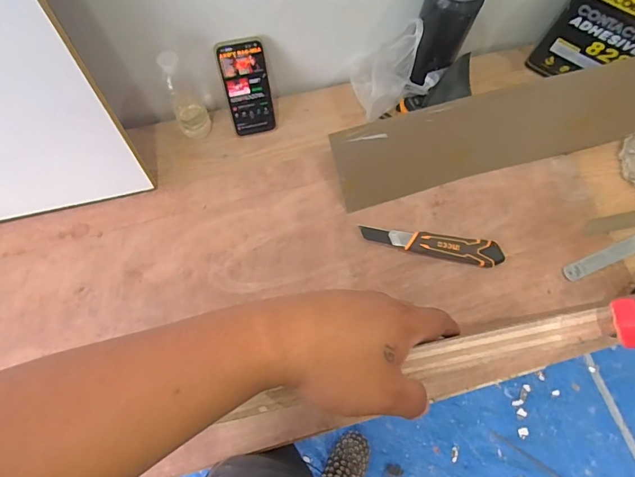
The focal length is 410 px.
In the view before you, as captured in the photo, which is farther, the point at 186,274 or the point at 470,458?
the point at 470,458

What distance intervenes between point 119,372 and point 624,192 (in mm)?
875

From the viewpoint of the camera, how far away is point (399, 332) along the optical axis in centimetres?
24.8

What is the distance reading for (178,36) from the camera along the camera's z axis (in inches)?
24.86

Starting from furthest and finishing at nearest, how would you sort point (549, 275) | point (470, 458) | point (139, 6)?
point (470, 458)
point (549, 275)
point (139, 6)

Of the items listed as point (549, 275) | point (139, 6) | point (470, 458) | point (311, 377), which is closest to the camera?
point (311, 377)

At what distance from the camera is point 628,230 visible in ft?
2.40

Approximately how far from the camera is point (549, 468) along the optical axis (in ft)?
3.82

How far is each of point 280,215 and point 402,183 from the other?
22.2 cm

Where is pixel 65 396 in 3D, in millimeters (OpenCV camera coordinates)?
(-123, 77, 199)

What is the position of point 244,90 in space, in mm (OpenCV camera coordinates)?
(-124, -253, 698)

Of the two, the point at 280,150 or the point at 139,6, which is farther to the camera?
the point at 280,150

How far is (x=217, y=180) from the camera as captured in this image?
72.4cm

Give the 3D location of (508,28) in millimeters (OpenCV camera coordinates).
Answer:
(360, -395, 769)

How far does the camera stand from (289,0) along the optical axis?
0.69m

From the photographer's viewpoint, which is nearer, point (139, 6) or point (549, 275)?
point (139, 6)

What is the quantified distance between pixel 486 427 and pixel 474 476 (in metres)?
0.14

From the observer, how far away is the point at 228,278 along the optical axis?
680mm

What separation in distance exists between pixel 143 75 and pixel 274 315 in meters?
0.60

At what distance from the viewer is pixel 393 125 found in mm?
704

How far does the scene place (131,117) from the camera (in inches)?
28.86

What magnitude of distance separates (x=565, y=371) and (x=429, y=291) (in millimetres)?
854

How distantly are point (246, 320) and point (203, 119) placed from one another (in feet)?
1.97
